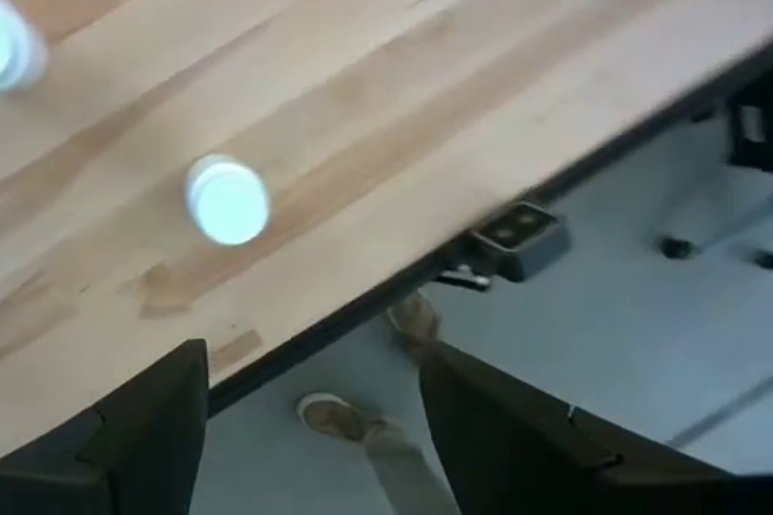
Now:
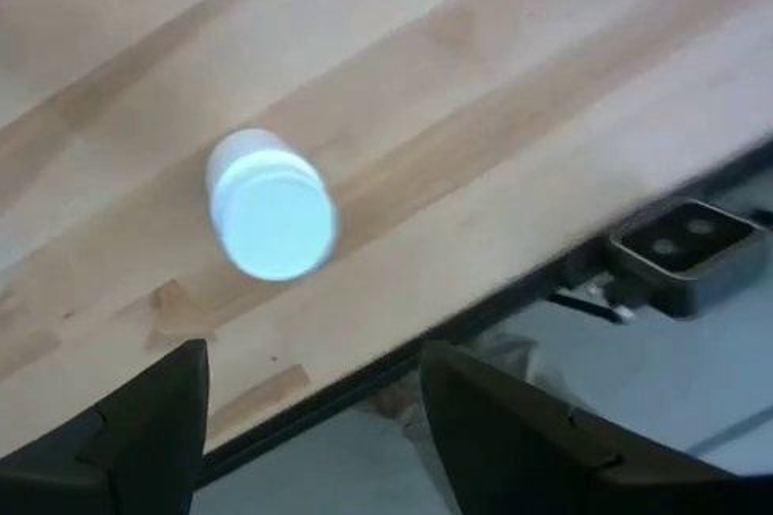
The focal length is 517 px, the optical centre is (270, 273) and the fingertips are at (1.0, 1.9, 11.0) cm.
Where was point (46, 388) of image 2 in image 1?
[63, 349]
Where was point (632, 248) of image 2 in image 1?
[484, 236]
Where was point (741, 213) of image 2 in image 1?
[550, 209]
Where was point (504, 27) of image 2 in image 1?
[383, 88]
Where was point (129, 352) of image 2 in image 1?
[126, 319]
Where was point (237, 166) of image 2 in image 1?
[205, 174]
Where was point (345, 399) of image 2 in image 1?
[292, 358]
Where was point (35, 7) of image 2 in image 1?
[73, 75]
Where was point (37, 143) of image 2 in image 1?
[67, 164]
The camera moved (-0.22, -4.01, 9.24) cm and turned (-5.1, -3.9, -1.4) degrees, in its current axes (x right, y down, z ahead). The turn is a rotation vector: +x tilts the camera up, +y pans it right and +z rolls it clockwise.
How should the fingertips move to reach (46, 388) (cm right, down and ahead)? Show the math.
Match in image 1: (63, 349)
Lens distortion: small
With the camera's turn undone = (63, 349) rotated by (5.1, 3.9, 1.4) degrees = (103, 297)
Disparity in y = 297 - 388 = -91 px
Pixels from centre = 297 - 273 = 24 px
Depth = (focal length * move down - pixels from centre * move ahead) / disparity = (517 * (-4.01) - 24 * 9.24) / (-91) = (-2073.17 - 221.76) / (-91) = -2294.93 / (-91) = 25.2 cm
Right of the camera = (x - centre x) * depth / focal length = (46 - 270) * 25.2 / 517 = -10.9 cm
Down from the camera = (y - centre y) * depth / focal length = (388 - 273) * 25.2 / 517 = 5.6 cm
From the fingertips = (right, down, depth) - fingertips = (-10.9, 5.6, 25.2) - (1.0, 1.9, 11.0) = (-11.9, 3.7, 14.2) cm
If I closed now, would that point be between the fingertips? no
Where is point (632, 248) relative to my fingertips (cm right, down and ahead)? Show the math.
Match in image 1: (484, 236)
Lens distortion: small
With the camera's turn undone = (484, 236) rotated by (5.1, 3.9, 1.4) degrees = (530, 193)
Disparity in x = 530 - 632 = -102 px
Pixels from centre = 530 - 270 = 260 px
Depth = (focal length * move right - pixels from centre * move ahead) / disparity = (517 * (-0.22) - 260 * 9.24) / (-102) = (-113.74 - 2402.4) / (-102) = -2516.14 / (-102) = 24.7 cm
Right of the camera ≈ 17.6 cm
Down from the camera ≈ -1.2 cm
From the fingertips = (right, down, depth) - fingertips = (17.6, -1.2, 24.7) - (1.0, 1.9, 11.0) = (16.6, -3.1, 13.7) cm
If I closed now, would that point be between the fingertips? no
